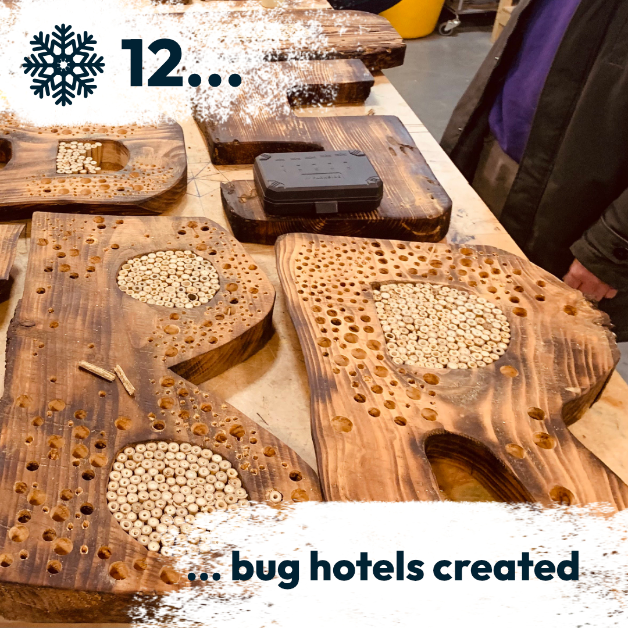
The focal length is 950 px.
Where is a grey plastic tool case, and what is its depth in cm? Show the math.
Position in the image: (317, 182)
Edge pixels: (256, 180), (382, 184)
Span in pixels = √((382 - 256)² + (184 - 180)²) = 126 px
Actual span ≈ 17.5 cm
Depth = focal length · actual span / span in pixels = 950 · 17.5 / 126 = 131.9 cm
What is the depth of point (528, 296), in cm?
119.7
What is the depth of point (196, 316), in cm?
115.2
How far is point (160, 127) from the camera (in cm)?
148.0
